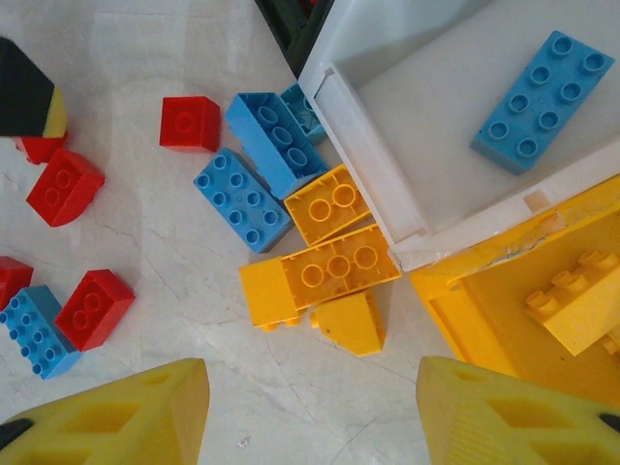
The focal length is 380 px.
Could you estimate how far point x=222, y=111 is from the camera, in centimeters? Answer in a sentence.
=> Point x=222, y=111 has a depth from the camera of 25.9 cm.
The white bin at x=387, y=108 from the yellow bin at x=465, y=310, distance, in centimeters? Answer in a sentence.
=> In the real scene, the white bin at x=387, y=108 and the yellow bin at x=465, y=310 are separated by 12.4 cm, point to point.
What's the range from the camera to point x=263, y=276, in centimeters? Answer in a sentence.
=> Looking through the camera, point x=263, y=276 is about 23.2 cm away.
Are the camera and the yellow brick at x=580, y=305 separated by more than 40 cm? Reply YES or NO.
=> NO.
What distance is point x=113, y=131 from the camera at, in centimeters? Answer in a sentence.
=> Looking through the camera, point x=113, y=131 is about 28.4 cm away.
